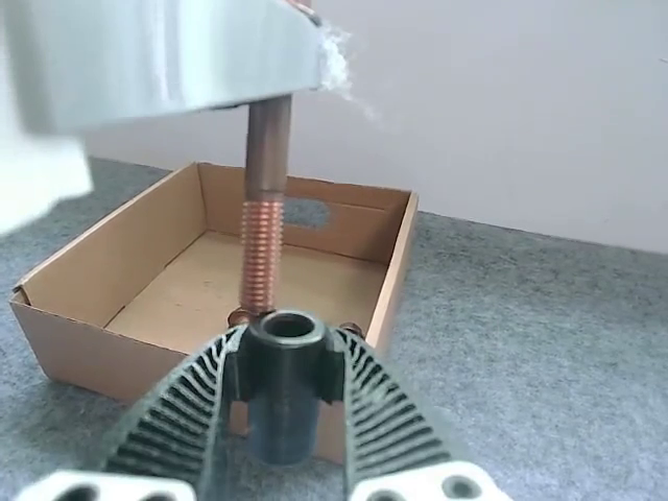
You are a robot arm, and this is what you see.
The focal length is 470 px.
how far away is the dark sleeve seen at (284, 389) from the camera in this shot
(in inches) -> 4.3
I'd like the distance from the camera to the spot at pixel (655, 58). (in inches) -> 13.5
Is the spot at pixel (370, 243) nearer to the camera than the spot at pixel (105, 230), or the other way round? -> spot at pixel (105, 230)
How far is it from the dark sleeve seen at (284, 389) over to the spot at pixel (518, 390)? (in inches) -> 8.5
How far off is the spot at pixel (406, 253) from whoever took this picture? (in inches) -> 12.1
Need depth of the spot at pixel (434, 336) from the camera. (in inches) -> 12.5
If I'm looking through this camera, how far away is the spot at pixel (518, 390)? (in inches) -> 11.0
